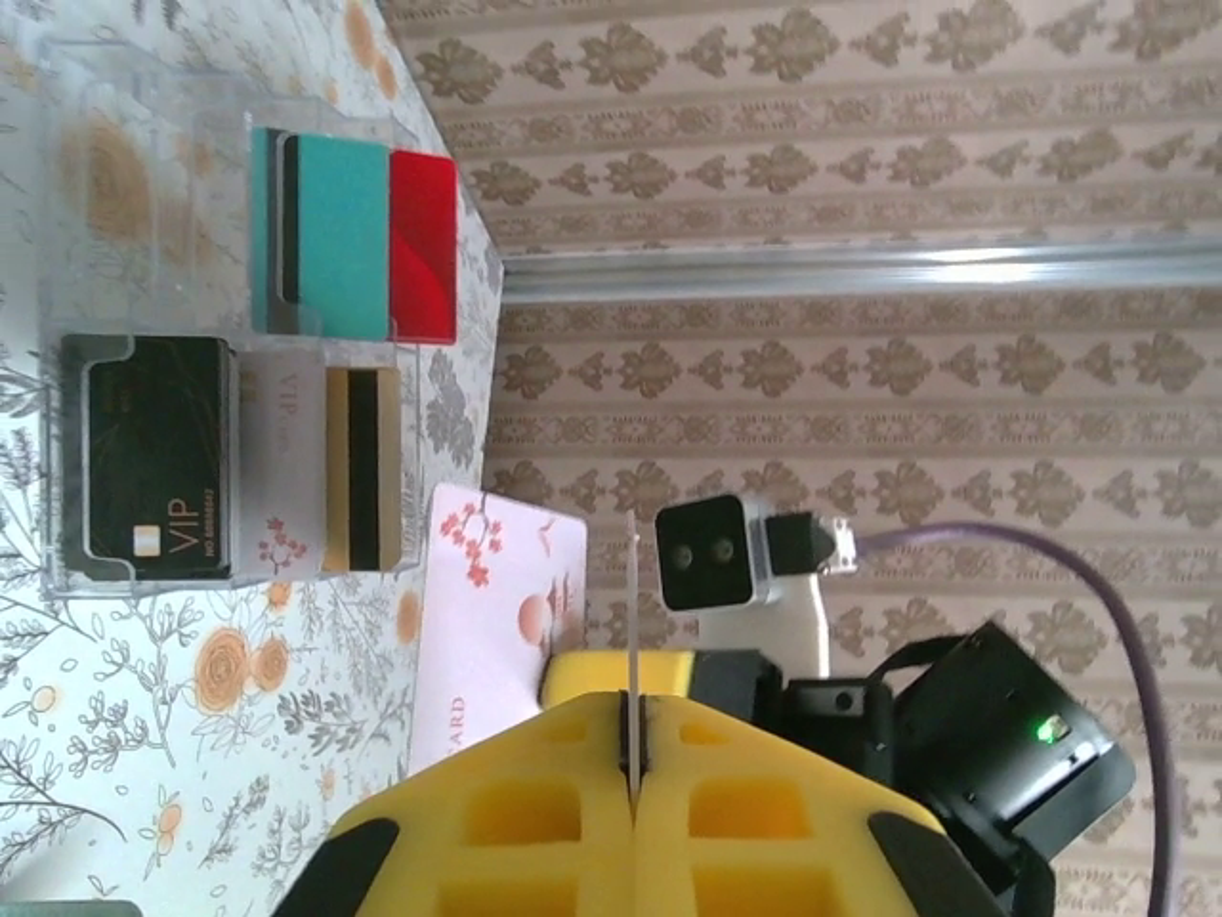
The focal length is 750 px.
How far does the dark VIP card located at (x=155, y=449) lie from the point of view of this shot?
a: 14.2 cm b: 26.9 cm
b: 26.9 cm

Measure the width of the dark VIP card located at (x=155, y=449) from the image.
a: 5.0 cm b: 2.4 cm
a: 5.0 cm

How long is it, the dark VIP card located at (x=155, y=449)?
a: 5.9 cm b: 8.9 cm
b: 8.9 cm

